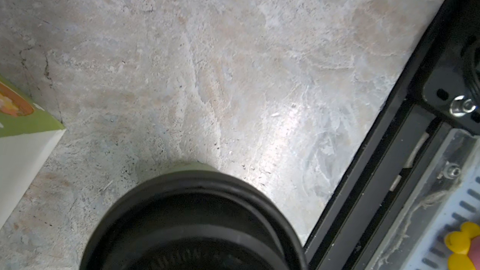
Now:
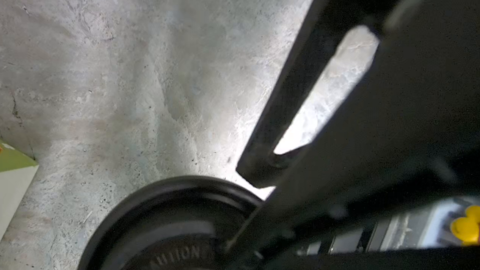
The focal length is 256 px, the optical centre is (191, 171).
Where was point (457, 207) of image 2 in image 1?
[454, 221]
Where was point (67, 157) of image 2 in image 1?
[94, 125]
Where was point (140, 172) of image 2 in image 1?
[163, 149]
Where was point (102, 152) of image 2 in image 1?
[128, 125]
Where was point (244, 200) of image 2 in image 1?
on the gripper
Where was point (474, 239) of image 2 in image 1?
[464, 252]
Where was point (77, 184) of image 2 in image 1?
[101, 152]
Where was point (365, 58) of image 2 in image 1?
[396, 68]
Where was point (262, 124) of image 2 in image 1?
moved
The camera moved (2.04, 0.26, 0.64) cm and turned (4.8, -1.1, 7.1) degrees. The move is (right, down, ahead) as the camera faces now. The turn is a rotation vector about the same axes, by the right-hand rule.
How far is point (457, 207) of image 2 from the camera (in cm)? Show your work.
Same point in image 1: (454, 221)
Lens distortion: small
With the camera's turn undone = (454, 221) rotated by (-4.8, 1.1, -7.1) degrees = (474, 210)
Parallax in x = 474 - 457 = 17 px
Pixels from centre = 474 - 191 = 283 px
Depth = (focal length · move right - pixels from centre · move ahead) / parallax = (256 · 2.04 - 283 · 0.64) / 17 = (522.24 - 181.12) / 17 = 341.12 / 17 = 20.1 cm
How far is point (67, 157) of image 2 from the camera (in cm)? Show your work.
Same point in image 1: (94, 125)
Lens distortion: small
With the camera's turn undone = (94, 125) rotated by (-4.8, 1.1, -7.1) degrees = (97, 159)
Parallax in x = 97 - 67 = 30 px
Pixels from centre = 97 - 191 = -94 px
Depth = (focal length · move right - pixels from centre · move ahead) / parallax = (256 · 2.04 - (-94) · 0.64) / 30 = (522.24 - (-60.16)) / 30 = 582.4 / 30 = 19.4 cm
